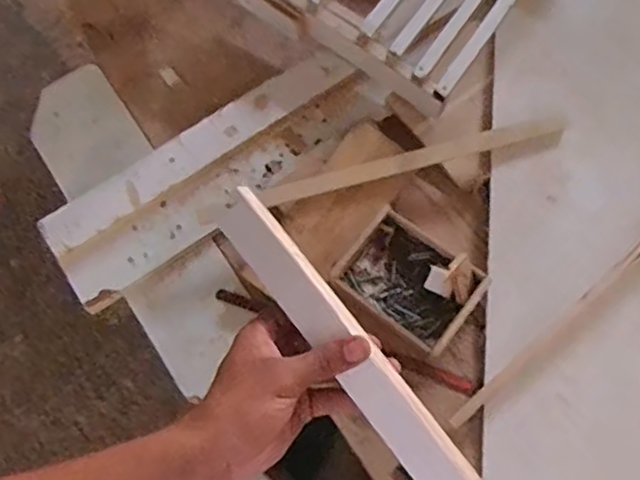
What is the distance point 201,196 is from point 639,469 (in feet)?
1.811

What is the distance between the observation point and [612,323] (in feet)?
2.070

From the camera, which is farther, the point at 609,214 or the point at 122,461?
the point at 609,214

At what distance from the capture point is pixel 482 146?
695 mm

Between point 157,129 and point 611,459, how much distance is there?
2.127 feet

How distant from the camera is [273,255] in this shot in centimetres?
71.2

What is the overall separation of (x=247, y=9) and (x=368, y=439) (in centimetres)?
53.4

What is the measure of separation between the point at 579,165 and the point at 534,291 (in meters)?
0.159

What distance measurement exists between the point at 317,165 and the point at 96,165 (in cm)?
30.0

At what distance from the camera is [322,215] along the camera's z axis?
2.231ft

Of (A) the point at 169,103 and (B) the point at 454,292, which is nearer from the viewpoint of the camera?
(B) the point at 454,292

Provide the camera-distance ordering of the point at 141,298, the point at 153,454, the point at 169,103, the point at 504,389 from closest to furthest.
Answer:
the point at 153,454 → the point at 504,389 → the point at 141,298 → the point at 169,103

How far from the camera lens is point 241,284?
0.709 m

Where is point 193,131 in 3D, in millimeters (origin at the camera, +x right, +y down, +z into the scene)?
(-148, -128, 729)

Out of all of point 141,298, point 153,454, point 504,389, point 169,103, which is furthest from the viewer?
point 169,103

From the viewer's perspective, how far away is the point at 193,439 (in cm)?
38.9

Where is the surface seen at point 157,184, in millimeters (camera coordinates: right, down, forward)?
(-188, -64, 719)

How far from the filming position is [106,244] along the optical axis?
0.709 metres

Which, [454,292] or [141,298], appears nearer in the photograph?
[454,292]

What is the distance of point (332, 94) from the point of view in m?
0.741

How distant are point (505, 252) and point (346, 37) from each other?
0.307 metres

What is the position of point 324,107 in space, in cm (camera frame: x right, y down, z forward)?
(0.6, -16.0, 74.2)

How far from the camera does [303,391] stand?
1.327 feet
